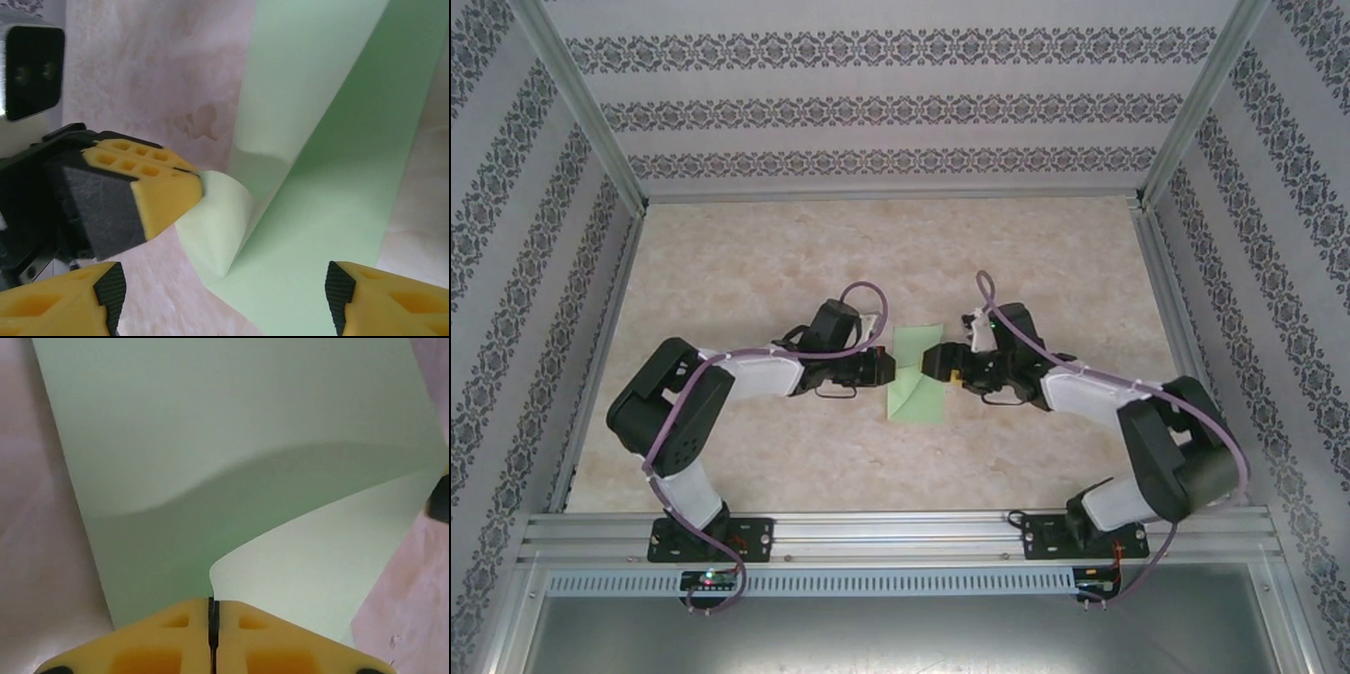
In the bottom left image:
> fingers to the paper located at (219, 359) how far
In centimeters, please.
Something like 7.0 centimeters.
